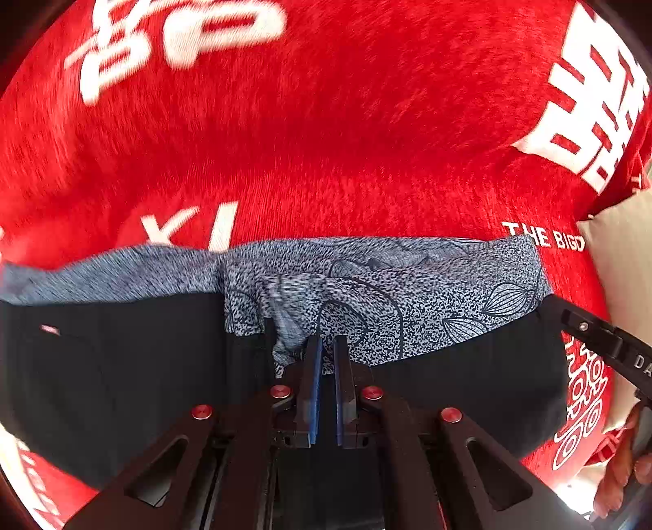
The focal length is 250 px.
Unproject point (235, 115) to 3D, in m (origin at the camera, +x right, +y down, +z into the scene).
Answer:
(-0.056, -0.097, 0.121)

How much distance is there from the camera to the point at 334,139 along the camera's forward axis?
0.15m

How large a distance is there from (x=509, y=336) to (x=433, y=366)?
0.218 ft

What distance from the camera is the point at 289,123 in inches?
5.33

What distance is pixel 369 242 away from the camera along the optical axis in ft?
0.50

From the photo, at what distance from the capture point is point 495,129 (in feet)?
0.46

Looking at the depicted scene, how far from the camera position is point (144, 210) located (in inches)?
6.85

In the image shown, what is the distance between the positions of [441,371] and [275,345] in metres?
0.09

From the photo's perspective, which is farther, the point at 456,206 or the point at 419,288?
the point at 456,206

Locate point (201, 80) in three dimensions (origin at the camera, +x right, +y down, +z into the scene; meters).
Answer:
(-0.068, -0.106, 0.091)

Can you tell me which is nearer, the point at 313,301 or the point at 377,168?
the point at 313,301

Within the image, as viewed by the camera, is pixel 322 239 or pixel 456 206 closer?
pixel 322 239

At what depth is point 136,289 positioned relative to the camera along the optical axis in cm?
14.2

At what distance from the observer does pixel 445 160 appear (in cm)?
18.1

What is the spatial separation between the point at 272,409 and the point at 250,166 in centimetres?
16.3

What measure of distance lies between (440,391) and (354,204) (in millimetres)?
144

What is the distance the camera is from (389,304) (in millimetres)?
127
